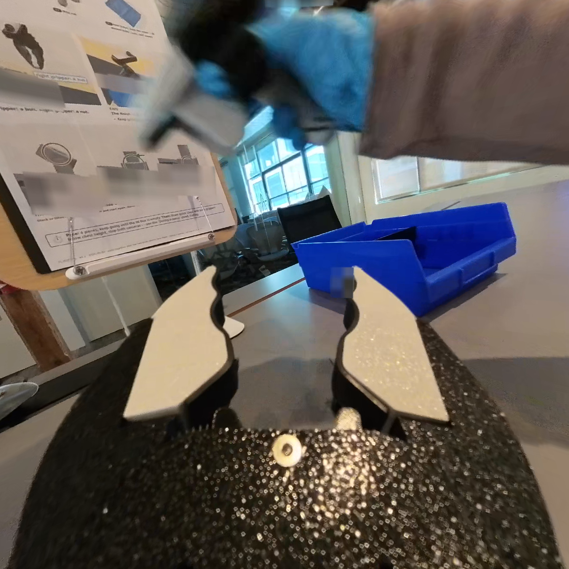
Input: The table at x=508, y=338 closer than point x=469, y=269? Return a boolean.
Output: True
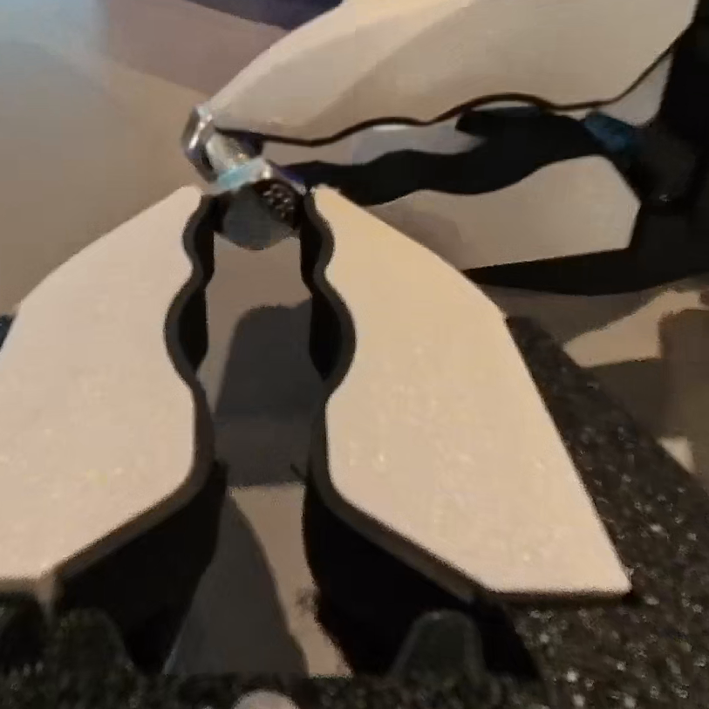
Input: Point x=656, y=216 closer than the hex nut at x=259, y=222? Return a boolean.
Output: False
